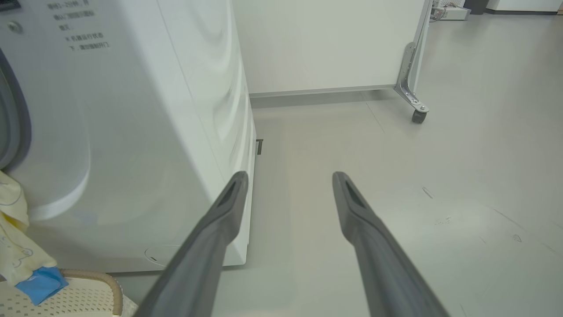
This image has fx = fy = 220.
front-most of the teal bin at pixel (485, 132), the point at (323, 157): teal bin not visible
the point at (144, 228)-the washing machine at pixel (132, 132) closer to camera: the washing machine at pixel (132, 132)
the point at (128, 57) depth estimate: 5.8 inches
